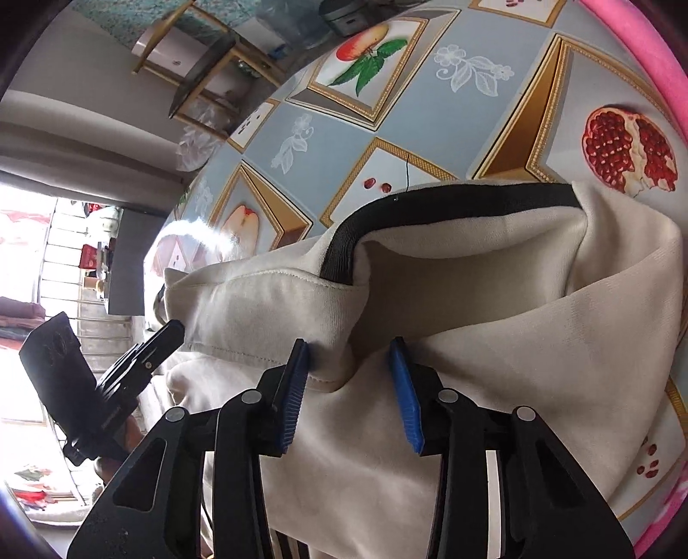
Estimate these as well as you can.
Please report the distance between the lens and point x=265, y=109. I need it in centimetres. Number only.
22.7
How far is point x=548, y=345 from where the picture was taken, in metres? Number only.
0.076
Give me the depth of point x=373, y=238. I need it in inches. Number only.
3.9
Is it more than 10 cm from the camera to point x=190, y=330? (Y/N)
Y.
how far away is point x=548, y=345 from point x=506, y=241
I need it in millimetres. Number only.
43
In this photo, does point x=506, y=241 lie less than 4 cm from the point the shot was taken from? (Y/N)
N.
